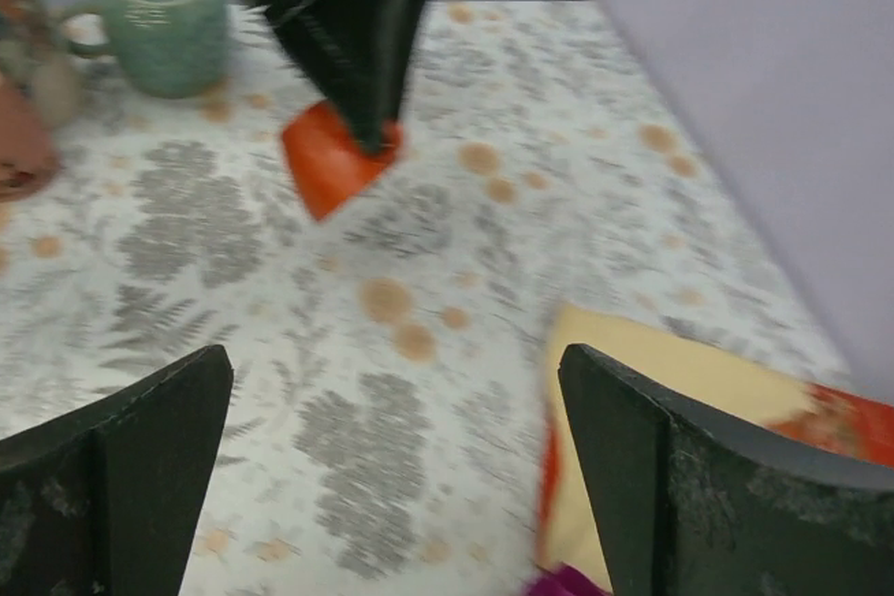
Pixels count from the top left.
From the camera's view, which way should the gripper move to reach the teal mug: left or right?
left

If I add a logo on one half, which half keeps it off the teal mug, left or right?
right

